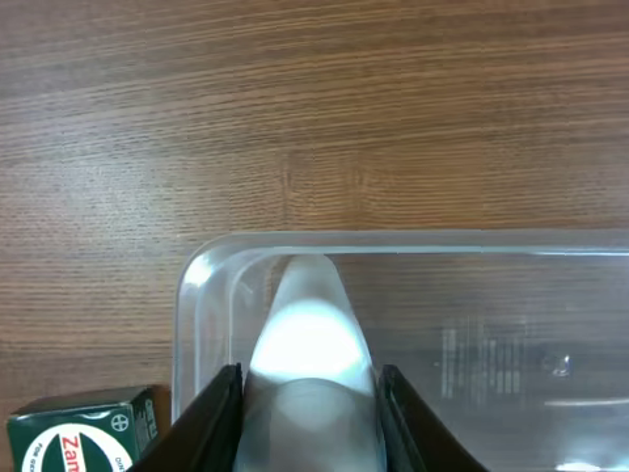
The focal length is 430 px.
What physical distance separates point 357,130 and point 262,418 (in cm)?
16.3

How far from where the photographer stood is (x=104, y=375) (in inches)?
8.81

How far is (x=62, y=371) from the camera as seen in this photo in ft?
0.738

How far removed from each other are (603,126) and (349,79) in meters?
0.128

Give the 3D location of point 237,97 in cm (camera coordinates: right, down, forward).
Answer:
(-3.9, -7.1, 21.7)

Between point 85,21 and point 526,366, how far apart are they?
11.33 inches

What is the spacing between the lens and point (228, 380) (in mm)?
84

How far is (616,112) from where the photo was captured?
0.207m

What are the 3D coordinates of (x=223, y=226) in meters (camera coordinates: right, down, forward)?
(-0.047, -0.005, 0.219)

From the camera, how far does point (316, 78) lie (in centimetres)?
21.5

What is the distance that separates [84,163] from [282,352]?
18.7 centimetres

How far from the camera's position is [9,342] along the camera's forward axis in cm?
22.6

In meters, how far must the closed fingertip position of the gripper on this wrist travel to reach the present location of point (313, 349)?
0.013

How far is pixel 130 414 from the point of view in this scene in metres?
0.199

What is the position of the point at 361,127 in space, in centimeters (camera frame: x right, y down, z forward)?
(2.3, -5.4, 21.4)

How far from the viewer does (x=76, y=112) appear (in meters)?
0.222

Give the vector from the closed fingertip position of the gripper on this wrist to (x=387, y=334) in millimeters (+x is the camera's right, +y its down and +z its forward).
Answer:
(38, 16, 120)

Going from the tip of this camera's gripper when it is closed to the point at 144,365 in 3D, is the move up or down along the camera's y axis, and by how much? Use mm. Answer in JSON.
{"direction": "down", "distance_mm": 34}

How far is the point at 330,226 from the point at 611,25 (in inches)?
6.66

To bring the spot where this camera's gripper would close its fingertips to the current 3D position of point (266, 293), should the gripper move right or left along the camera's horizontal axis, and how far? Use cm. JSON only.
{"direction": "left", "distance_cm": 2.3}

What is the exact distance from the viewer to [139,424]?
0.203 m
